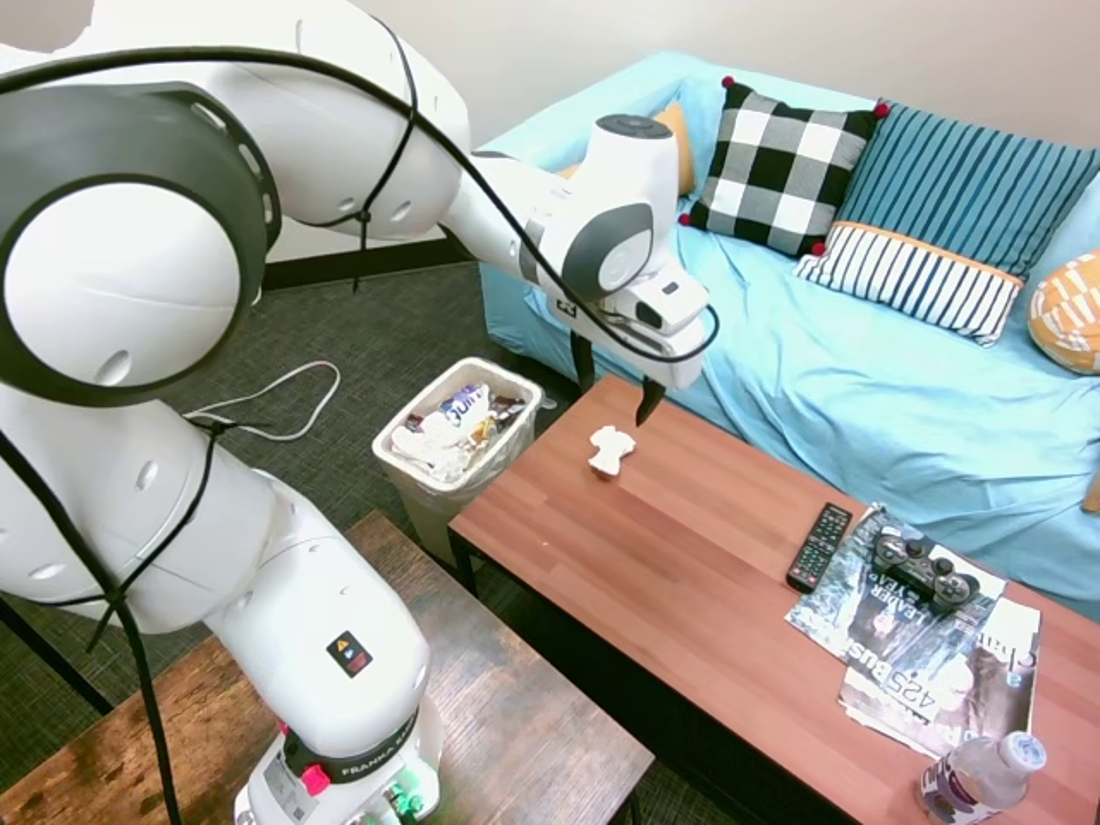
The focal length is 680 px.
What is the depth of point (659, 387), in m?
0.772
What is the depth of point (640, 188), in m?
0.581
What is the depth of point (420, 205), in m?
0.374
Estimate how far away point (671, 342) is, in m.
0.673
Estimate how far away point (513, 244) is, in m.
0.585
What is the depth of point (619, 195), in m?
0.567
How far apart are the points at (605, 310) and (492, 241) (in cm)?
16.2
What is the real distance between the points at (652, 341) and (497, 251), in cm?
19.8
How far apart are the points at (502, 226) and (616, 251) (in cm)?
10.2
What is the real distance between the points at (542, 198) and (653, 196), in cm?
10.3
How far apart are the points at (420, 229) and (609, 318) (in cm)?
36.9
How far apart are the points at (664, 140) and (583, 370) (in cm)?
31.9
